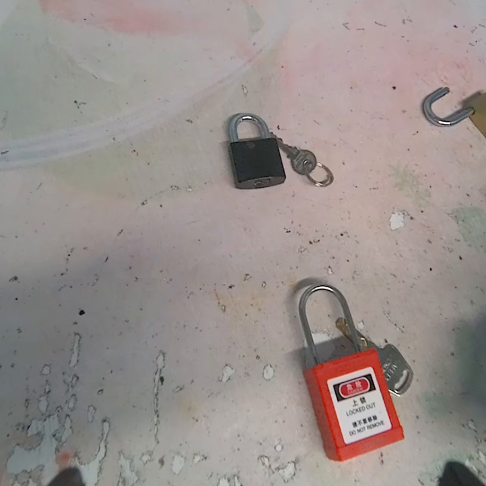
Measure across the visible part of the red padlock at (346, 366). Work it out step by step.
Physical size: about 4.2 cm
Opposite edges: (305, 380), (378, 356)
Apparent size = sqrt((378 - 305)^2 + (380 - 356)^2) = 77 px
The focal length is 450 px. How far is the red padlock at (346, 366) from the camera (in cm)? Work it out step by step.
Depth = focal length * physical size / apparent size = 450 * 4.2 / 77 = 24.5 cm
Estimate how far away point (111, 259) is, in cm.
26.4
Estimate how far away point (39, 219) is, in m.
0.266
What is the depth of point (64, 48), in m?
0.312
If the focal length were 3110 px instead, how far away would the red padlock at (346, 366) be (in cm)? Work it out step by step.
Depth = focal length * physical size / apparent size = 3110 * 4.2 / 77 = 169.6 cm
